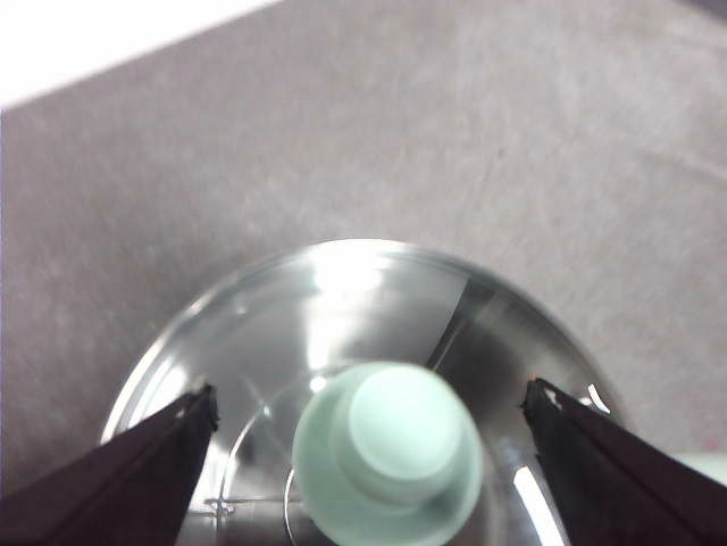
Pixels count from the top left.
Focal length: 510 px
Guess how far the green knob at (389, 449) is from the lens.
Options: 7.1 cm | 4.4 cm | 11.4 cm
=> 11.4 cm
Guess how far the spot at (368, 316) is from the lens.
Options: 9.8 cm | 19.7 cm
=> 19.7 cm
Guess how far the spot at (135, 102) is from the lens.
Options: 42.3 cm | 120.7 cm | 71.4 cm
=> 42.3 cm
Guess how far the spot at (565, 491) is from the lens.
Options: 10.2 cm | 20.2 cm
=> 10.2 cm
